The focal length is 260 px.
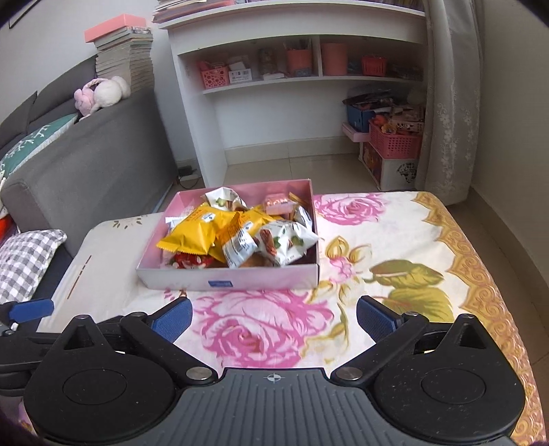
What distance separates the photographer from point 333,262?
35.2cm

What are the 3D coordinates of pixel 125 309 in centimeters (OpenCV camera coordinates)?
(-22.5, 10.8, 32.7)

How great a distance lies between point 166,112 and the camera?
104.4cm

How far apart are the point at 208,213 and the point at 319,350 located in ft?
0.741

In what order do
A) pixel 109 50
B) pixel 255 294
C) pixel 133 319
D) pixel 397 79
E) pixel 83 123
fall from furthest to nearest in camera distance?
1. pixel 397 79
2. pixel 109 50
3. pixel 83 123
4. pixel 255 294
5. pixel 133 319

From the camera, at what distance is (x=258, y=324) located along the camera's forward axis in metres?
0.294

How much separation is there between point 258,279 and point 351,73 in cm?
99.6

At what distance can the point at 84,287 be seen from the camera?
362 millimetres

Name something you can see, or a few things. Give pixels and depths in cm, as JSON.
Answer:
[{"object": "flowered cloth", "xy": [395, 240], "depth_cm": 36.7}]

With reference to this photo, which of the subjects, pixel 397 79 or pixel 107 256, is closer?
pixel 107 256

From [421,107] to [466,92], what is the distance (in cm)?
23.2

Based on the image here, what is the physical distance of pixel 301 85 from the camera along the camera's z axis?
1055 millimetres

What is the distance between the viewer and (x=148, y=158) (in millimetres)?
922

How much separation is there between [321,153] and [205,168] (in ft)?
2.164

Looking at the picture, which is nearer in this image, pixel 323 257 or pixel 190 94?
pixel 323 257

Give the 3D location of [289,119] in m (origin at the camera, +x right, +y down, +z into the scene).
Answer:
(0.072, -0.583, 1.169)

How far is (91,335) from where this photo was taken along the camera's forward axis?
0.062 m

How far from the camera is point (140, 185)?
867mm
